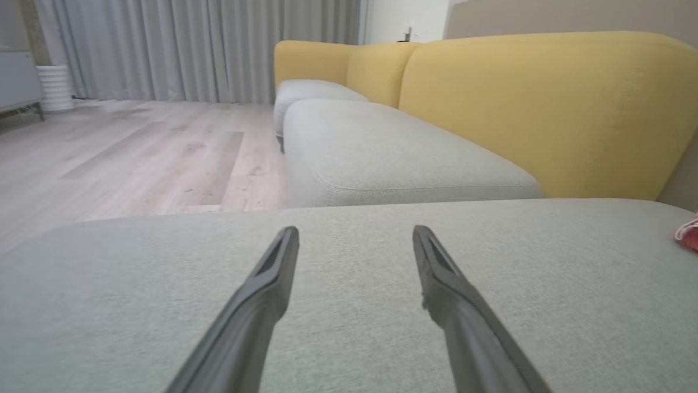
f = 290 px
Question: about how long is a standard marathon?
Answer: a marathon is about 42.2 kilometres long.

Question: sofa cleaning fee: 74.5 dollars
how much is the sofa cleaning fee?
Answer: 74.5 dollars

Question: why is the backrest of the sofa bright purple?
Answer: the backrest isn't purple, it's yellow.

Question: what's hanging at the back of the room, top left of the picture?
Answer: it's a long pleated curtain.

Question: what is distance of the pale wooden floor at (126, 149) to the camera
Measure in feet. Answer in JSON.
Answer: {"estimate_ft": 5.4}

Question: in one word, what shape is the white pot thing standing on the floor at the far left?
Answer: cylindrical

